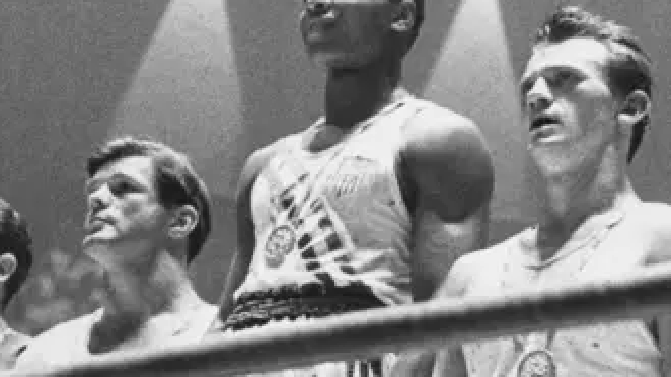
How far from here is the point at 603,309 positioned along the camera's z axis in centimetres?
180

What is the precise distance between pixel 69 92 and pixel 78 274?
3.18 feet

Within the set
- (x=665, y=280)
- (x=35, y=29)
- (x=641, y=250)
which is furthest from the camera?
(x=35, y=29)

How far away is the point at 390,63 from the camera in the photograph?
3921 millimetres

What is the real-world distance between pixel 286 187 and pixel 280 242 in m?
0.12

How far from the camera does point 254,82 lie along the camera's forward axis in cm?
1109

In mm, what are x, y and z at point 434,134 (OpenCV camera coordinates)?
(174, -94, 3690)

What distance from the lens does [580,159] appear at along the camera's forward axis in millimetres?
3337

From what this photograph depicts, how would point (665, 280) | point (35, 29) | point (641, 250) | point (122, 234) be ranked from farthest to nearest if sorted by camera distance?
point (35, 29) > point (122, 234) > point (641, 250) > point (665, 280)

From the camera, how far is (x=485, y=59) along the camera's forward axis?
36.8 feet

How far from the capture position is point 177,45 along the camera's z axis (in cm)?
1100

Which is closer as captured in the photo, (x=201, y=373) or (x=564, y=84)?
(x=201, y=373)

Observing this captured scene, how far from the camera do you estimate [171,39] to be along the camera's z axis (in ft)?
36.1

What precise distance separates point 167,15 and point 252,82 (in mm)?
568

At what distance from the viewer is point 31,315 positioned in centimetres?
1101

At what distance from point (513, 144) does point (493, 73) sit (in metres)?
0.40

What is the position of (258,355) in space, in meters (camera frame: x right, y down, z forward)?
(-0.07, 0.16, 1.96)

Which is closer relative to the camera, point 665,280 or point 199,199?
point 665,280

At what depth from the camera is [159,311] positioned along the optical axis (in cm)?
444

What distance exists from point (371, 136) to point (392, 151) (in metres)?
0.07

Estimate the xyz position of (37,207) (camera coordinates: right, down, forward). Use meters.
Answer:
(-1.55, 0.10, 10.93)

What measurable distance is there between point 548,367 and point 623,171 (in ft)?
1.38

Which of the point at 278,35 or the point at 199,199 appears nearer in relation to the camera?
the point at 199,199
